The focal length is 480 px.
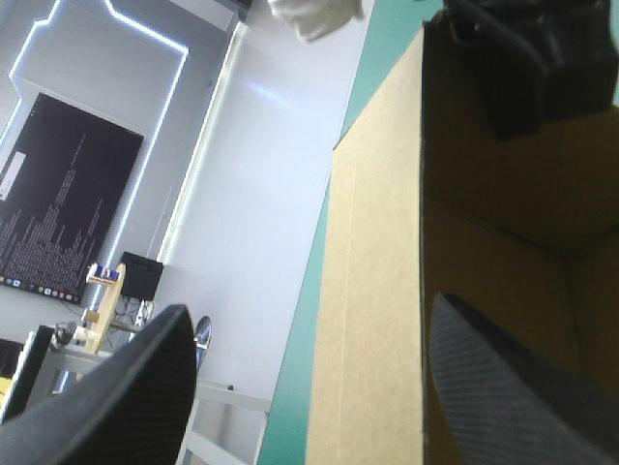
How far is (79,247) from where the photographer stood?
20.158ft

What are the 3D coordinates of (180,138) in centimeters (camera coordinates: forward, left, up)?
(654.3, 170.8, 96.4)

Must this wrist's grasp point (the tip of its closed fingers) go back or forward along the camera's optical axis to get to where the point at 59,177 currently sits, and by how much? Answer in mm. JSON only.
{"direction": "forward", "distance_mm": 6061}

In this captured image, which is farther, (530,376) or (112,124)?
(112,124)

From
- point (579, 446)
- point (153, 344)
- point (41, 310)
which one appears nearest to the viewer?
point (579, 446)

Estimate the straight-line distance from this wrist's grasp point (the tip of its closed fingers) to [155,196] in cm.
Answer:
647.2

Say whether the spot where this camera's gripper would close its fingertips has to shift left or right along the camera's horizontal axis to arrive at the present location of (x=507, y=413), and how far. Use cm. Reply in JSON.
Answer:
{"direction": "right", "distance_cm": 3.0}

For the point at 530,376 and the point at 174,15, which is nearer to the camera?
the point at 530,376

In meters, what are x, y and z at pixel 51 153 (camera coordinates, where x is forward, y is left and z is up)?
(6.190, 3.252, 0.707)

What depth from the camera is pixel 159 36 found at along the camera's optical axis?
675.1 centimetres

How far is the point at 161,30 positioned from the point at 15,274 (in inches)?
146.05

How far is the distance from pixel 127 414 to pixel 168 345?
2.0 cm

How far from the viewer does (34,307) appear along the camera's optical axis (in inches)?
228.91

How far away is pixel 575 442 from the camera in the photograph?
2.38 inches

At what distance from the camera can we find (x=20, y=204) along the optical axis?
596.1 cm

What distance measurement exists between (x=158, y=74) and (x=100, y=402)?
7.153 metres

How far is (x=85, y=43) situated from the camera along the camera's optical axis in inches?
251.45

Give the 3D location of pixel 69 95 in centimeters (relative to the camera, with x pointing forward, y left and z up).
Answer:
(621.3, 304.0, 145.7)

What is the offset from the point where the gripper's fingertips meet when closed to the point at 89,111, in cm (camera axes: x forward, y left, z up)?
(624.1, 285.0, 130.8)

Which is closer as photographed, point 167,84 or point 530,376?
point 530,376

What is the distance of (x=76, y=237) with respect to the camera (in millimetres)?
6147

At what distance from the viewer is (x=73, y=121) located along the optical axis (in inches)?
250.34

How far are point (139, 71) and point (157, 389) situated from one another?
280.66 inches

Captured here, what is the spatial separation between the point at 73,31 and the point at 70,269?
3115mm

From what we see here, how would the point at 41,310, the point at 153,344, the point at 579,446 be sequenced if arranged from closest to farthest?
the point at 579,446
the point at 153,344
the point at 41,310

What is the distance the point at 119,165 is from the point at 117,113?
680 mm

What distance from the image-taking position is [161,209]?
6297 mm
